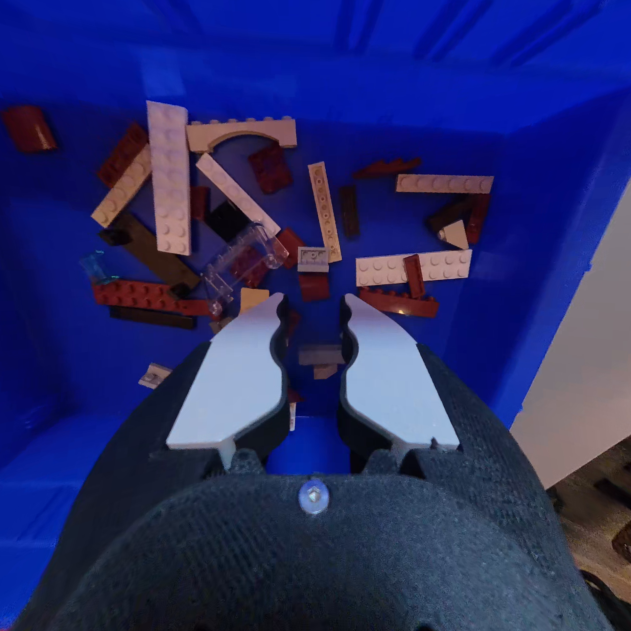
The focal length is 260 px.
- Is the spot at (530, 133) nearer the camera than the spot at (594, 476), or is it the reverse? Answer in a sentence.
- When the spot at (530, 133) and the spot at (594, 476) are compared by distance to the camera, the closer is the spot at (530, 133).
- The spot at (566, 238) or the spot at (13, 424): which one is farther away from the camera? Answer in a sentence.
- Comparing the spot at (13, 424) and the spot at (566, 238), the more distant object is the spot at (13, 424).
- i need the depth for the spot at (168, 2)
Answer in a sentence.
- In this image, the depth of the spot at (168, 2) is roughly 2.5 in.
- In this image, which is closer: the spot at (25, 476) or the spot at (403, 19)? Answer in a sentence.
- For the spot at (25, 476) versus the spot at (403, 19), closer to the camera is the spot at (403, 19).
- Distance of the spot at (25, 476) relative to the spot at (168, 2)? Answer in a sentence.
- A string stretched from the spot at (168, 2) to the spot at (25, 476) would measure 8.9 in.
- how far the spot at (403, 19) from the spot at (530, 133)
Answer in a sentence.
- Taking depth into account, the spot at (403, 19) and the spot at (530, 133) are 3.5 in apart.
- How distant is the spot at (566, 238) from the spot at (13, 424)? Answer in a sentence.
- From the spot at (13, 424) to the spot at (566, 238) it is 11.6 in.
